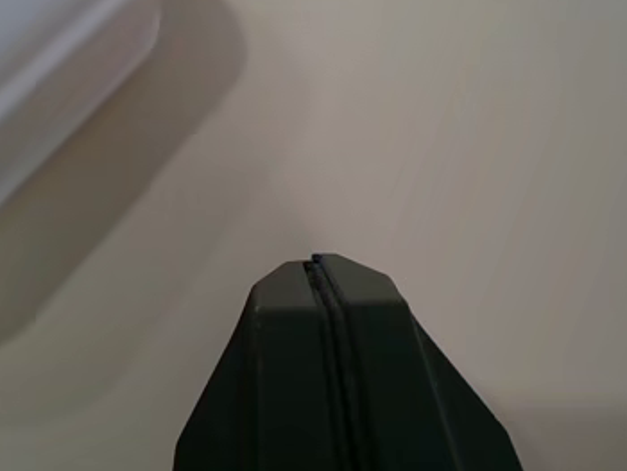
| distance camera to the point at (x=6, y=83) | 8.5cm |
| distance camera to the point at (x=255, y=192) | 13.1cm |
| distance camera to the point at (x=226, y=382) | 7.0cm |
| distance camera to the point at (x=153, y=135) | 12.7cm |
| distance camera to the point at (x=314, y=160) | 13.9cm |
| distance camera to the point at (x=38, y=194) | 11.4cm |
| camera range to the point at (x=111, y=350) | 10.7cm |
